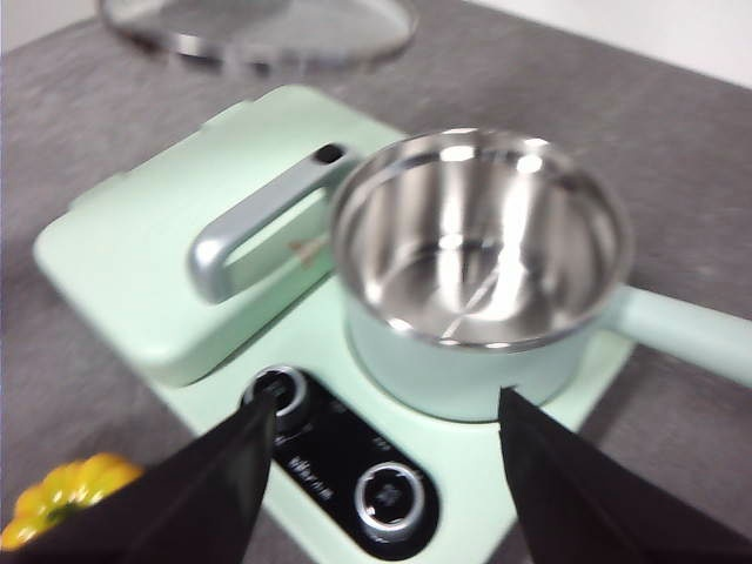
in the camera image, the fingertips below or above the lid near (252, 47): below
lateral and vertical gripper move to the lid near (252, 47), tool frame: left: 7.3 cm and up: 8.5 cm
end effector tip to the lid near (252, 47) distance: 23.8 cm
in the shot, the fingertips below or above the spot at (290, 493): above
